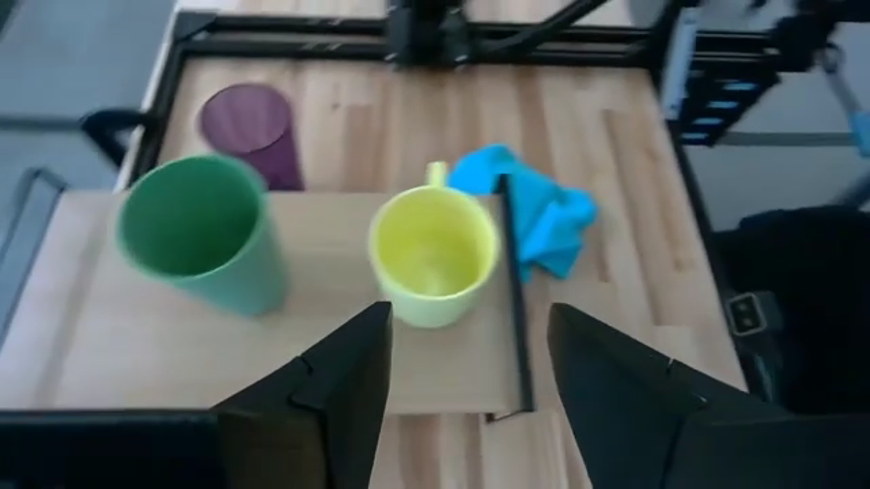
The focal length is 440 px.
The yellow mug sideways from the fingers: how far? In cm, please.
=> left: 1.5 cm
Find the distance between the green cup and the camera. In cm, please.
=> 31.8 cm
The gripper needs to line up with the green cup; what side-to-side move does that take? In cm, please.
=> left: 18.5 cm
